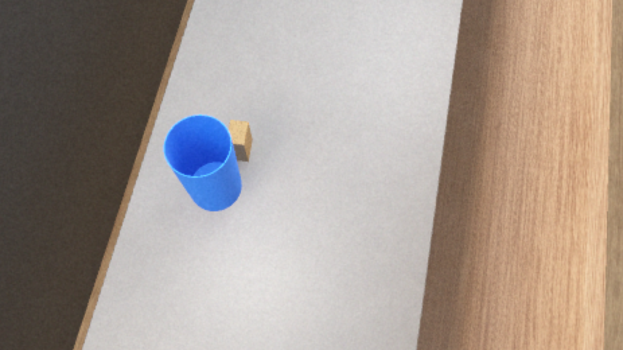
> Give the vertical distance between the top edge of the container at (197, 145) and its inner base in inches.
7.4
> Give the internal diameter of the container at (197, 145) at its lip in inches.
4.2
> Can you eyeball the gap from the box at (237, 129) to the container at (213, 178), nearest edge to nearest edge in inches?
0.3
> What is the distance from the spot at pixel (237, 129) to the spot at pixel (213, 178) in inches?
6.2
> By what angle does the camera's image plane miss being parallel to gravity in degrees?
69
